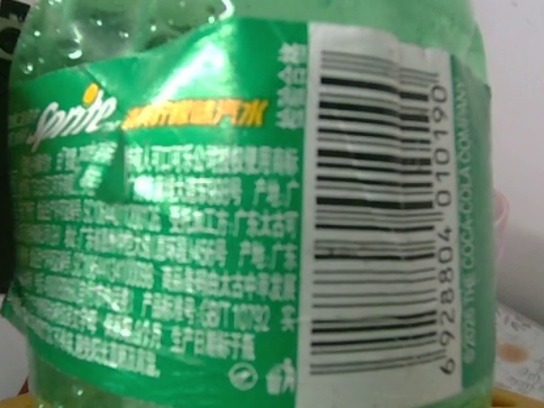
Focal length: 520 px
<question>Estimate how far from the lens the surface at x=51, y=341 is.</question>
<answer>6.4 centimetres</answer>
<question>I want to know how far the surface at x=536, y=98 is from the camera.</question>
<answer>71.4 centimetres</answer>
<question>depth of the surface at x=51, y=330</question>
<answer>6.4 centimetres</answer>
